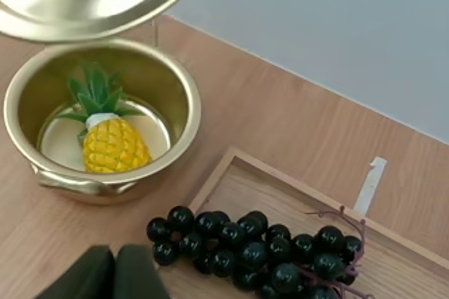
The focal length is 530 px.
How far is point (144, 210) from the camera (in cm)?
46.6
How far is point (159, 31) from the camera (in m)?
0.614
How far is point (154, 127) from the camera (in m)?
0.497
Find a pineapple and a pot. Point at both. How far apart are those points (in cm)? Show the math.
Pineapple: pixel (115, 148), depth: about 43.3 cm
Pot: pixel (161, 89), depth: about 49.6 cm
Gap in the image plane: about 6.4 cm
Depth gap = 49.6 - 43.3 = 6.3 cm
Distance = sqrt(gap in the image plane^2 + depth gap^2) = sqrt(6.4^2 + 6.3^2) = 9.0 cm
